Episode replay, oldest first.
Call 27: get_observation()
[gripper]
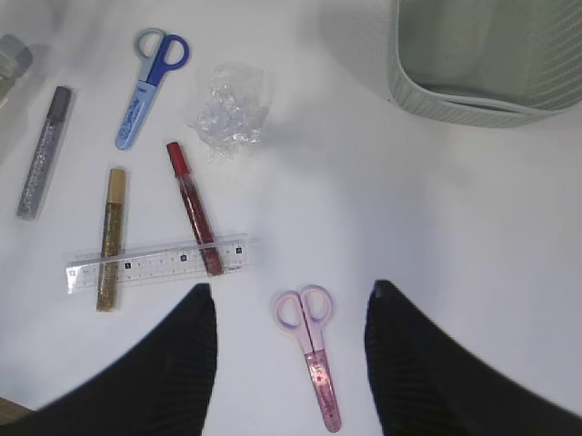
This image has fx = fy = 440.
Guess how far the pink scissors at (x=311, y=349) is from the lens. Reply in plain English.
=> 39.3 cm, roughly.
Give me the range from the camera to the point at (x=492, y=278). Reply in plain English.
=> 39.8 cm, roughly.
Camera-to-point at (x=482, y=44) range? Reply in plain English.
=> Depth: 42.6 cm.
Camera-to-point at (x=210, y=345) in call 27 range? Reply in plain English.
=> About 10.9 cm from the camera.
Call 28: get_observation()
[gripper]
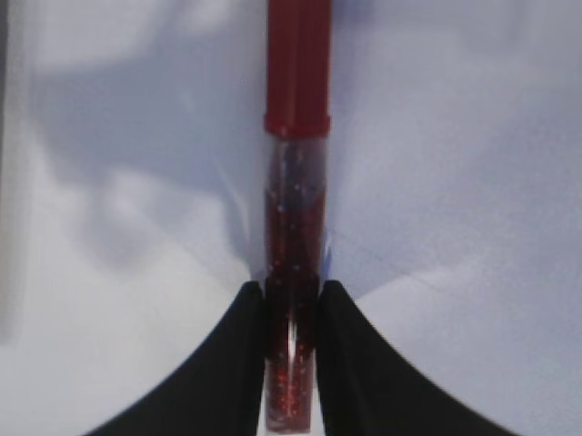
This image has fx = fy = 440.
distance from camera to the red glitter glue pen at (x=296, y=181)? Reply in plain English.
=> 9.6 cm or so.
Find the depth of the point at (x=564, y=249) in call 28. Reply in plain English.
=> It's about 11.6 cm away.
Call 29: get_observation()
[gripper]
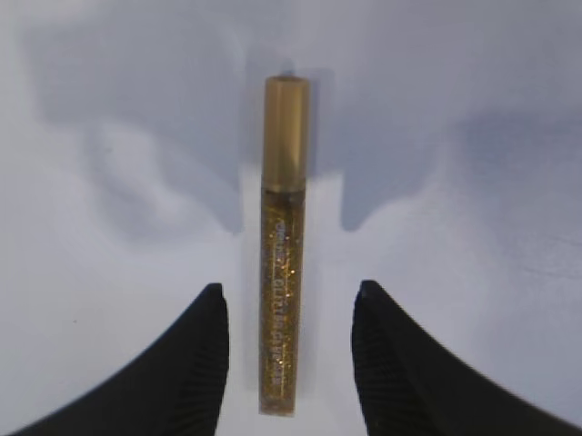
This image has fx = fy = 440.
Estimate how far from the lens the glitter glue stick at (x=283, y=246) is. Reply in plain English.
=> Somewhere near 14.3 cm.
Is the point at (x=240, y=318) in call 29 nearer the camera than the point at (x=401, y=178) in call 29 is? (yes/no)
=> no
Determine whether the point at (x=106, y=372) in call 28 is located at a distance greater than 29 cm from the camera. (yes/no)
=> no
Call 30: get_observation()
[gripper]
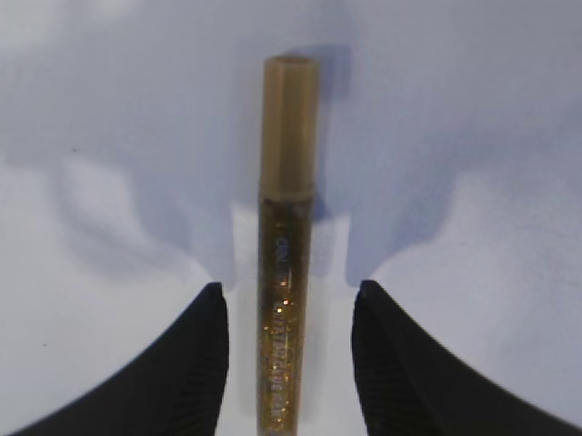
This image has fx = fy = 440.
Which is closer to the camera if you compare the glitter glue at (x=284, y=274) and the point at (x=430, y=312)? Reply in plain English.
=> The glitter glue at (x=284, y=274), by the look of it.
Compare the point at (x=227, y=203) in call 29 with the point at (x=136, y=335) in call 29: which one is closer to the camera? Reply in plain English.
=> The point at (x=227, y=203) in call 29 is closest.
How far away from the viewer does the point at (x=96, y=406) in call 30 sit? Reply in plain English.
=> I'd estimate 6.6 cm.
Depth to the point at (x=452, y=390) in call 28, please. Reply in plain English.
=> I'd say 14.5 cm.
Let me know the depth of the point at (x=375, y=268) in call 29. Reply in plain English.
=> Close to 15.9 cm.
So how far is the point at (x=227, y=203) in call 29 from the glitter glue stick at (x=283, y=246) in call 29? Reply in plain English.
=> That's roughly 2.5 cm.
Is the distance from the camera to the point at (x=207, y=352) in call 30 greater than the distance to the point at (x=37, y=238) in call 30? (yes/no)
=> no
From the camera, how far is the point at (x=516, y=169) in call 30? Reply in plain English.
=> The camera is 11.9 cm from the point at (x=516, y=169) in call 30.
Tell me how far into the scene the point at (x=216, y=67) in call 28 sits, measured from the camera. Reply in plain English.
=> Estimated at 9.6 cm.
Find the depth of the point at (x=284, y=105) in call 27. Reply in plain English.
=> 42.8 cm from the camera.
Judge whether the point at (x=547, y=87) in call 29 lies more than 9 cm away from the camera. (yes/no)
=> yes
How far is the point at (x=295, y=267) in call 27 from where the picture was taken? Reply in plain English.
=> 40.7 cm.
